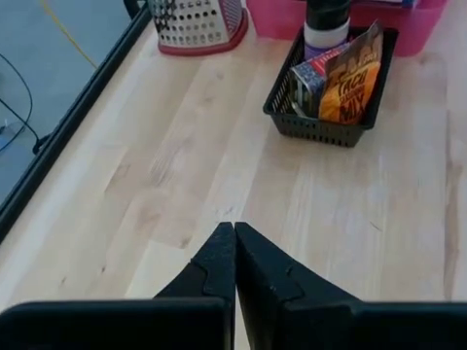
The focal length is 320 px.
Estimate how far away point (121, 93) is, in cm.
51.7
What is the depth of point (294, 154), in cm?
36.8
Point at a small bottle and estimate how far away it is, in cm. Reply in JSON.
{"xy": [328, 19], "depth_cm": 32.4}
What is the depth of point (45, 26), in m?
2.656
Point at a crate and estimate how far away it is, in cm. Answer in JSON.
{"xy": [330, 132], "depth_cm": 33.2}
